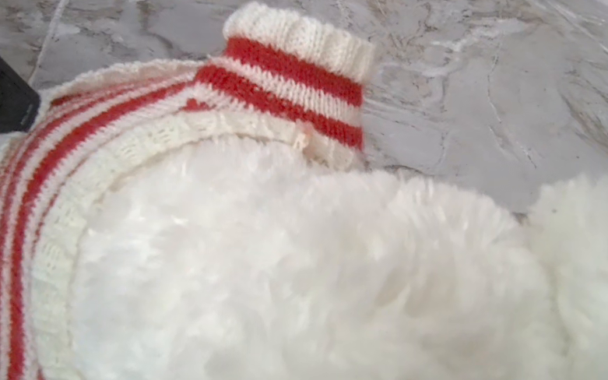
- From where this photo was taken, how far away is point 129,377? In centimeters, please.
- Around 12.0cm.
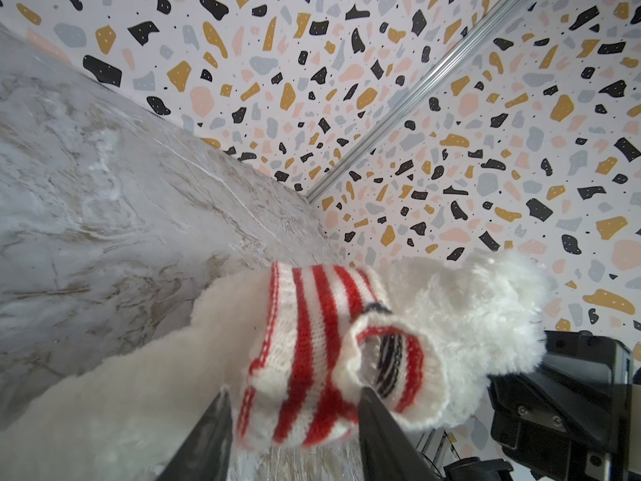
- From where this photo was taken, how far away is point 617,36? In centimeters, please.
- Around 72.8cm.
